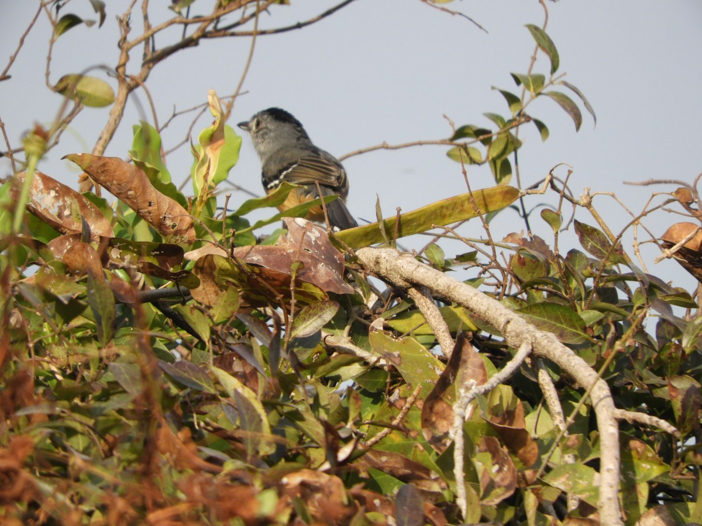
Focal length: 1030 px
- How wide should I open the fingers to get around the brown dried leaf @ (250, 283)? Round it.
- 4 centimetres.
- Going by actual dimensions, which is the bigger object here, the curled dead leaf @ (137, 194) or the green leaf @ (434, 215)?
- The green leaf.
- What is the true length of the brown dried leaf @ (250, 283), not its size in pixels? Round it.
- 10 centimetres.
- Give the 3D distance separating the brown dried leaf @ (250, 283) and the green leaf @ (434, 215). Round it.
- 19 centimetres.
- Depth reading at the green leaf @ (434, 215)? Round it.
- 84 centimetres.
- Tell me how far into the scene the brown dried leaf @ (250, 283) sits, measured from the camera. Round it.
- 72 centimetres.
